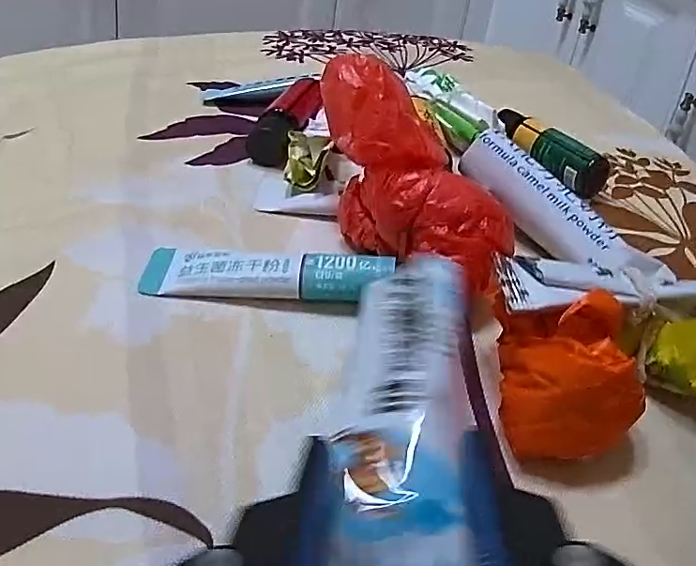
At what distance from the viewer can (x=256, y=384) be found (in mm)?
166

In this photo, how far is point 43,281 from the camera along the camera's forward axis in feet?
0.622

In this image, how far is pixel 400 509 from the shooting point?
0.344 feet

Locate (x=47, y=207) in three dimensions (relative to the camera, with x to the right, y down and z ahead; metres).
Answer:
(-0.131, -0.033, 0.224)

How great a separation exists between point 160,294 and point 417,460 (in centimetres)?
11.7

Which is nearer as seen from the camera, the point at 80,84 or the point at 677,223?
the point at 677,223

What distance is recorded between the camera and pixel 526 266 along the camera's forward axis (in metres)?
0.168

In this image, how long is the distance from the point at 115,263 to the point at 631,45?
0.867 meters

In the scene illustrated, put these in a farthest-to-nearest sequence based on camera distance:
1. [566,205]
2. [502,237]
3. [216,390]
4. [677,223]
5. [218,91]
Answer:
[218,91]
[677,223]
[566,205]
[502,237]
[216,390]

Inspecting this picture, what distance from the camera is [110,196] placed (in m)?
0.234

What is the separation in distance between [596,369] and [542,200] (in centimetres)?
10.0

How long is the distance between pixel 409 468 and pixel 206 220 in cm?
14.9

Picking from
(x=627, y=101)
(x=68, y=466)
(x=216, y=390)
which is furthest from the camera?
(x=627, y=101)

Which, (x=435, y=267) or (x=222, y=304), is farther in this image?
(x=222, y=304)

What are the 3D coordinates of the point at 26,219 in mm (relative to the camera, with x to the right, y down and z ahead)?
(-137, -28, 216)

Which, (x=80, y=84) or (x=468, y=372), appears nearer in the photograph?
(x=468, y=372)

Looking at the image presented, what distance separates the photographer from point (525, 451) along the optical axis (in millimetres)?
150

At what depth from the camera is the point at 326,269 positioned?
188mm

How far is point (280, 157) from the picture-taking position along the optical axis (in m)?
0.257

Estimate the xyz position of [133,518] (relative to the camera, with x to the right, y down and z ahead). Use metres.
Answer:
(-0.055, 0.058, 0.128)

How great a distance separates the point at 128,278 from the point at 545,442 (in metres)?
0.148

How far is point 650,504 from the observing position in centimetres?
14.2

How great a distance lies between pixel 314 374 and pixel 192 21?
3.426 feet
